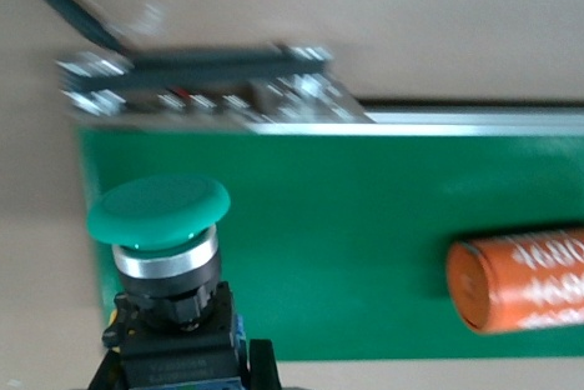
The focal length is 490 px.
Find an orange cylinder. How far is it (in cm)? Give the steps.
Pixel: (527, 281)
Edges: (530, 234), (539, 327)
Size in the image = √((539 - 530)² + (327 - 234)²) = 93 px
True size ≈ 4.6 cm
Depth = focal length · true size / size in the image = 490 · 4.6 / 93 = 24.2 cm
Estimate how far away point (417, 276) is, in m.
0.26
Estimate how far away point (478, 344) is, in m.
0.28
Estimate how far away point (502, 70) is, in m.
0.28
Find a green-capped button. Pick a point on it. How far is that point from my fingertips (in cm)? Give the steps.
Where the fingertips would meet: at (191, 367), depth ≈ 16.4 cm
Green-capped button: at (161, 210), depth ≈ 13.0 cm
Ahead = object depth - fingertip depth = 13.0 - 16.4 = -3.4 cm
Right of the fingertips ≈ -0.6 cm
Down from the fingertips ≈ -5.5 cm
Straight-line distance = √(ahead² + right² + down²) = √((-3.4)² + (-0.6)² + (-5.5)²) = 6.5 cm
